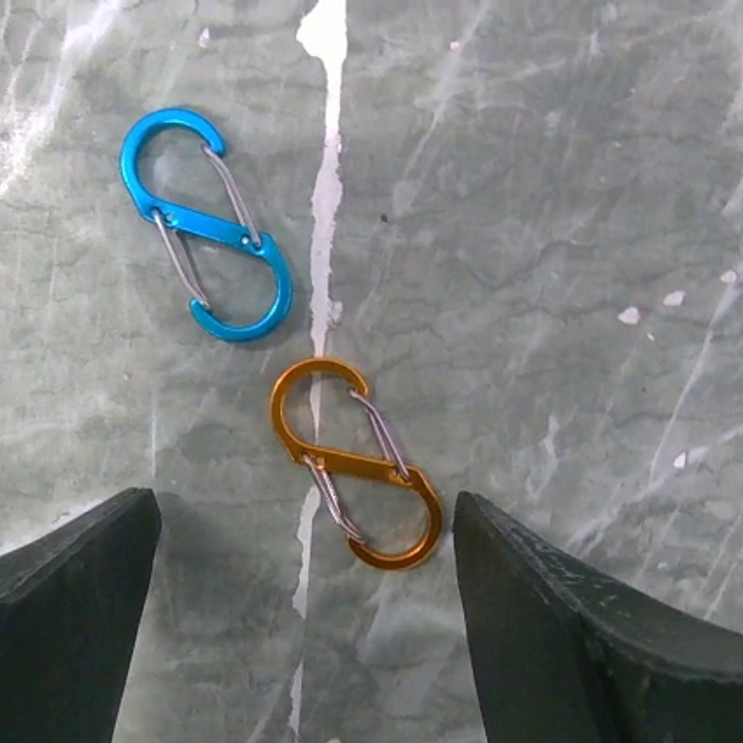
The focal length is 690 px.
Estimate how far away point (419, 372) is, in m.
0.153
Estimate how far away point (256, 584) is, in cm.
15.6
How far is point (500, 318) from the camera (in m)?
0.153
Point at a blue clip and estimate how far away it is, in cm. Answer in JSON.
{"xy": [240, 235], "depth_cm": 14.4}
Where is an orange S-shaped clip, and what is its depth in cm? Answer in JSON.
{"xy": [323, 459], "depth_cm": 15.0}
